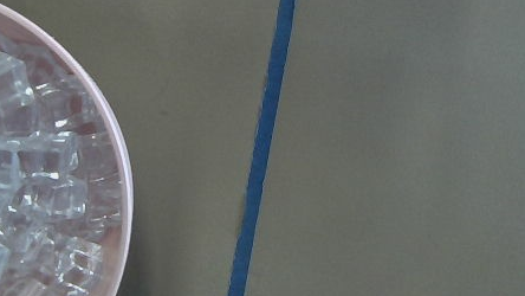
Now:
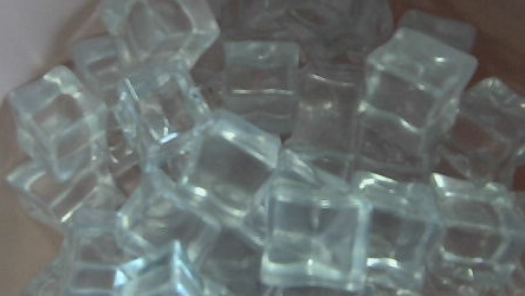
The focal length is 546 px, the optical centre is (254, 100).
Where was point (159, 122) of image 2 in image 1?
out of view
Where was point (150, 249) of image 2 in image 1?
out of view
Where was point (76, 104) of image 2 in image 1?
out of view
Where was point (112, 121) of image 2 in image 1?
out of view
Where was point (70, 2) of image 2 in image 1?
out of view
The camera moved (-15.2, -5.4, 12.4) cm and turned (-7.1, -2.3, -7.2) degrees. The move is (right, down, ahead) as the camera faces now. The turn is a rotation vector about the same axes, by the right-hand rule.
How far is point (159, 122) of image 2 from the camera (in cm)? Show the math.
Same point in image 1: out of view, so can't triangulate
Depth by eye ≈ 15.6 cm
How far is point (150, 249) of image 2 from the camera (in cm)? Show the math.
Same point in image 1: out of view, so can't triangulate
Depth by eye ≈ 15.6 cm
